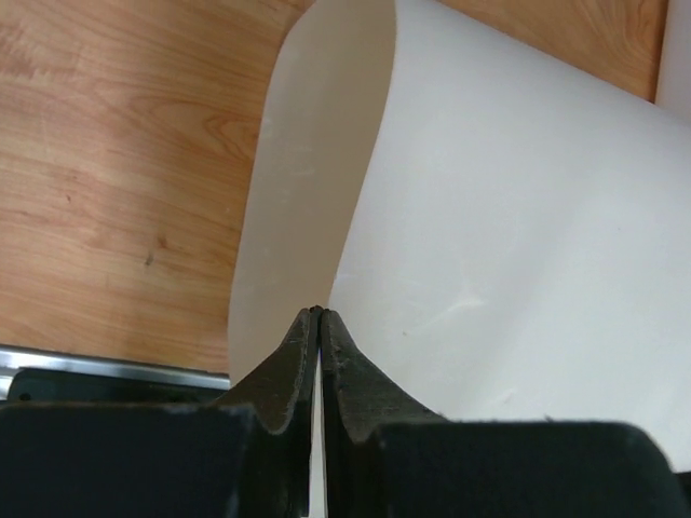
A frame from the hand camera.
Give me the depth of the spot at pixel (111, 350). (in metres) -> The camera is 0.303 m from the spot at pixel (111, 350).
Looking at this photo, what's the depth of the spot at pixel (46, 72) (metres)? -> 0.238 m from the camera.
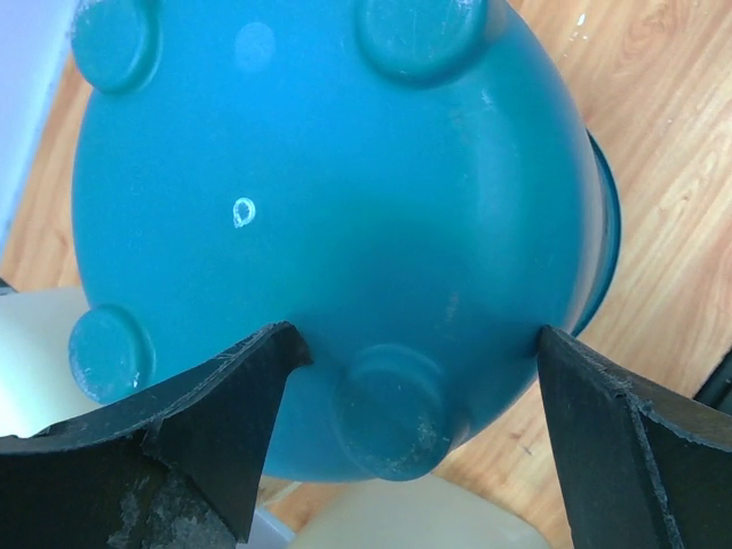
Give me the depth of the spot at pixel (311, 215). (in metres) -> The camera is 0.147 m from the spot at pixel (311, 215).
Looking at this photo, what's the depth of the spot at pixel (571, 270) (metres)? -> 0.140 m from the camera.
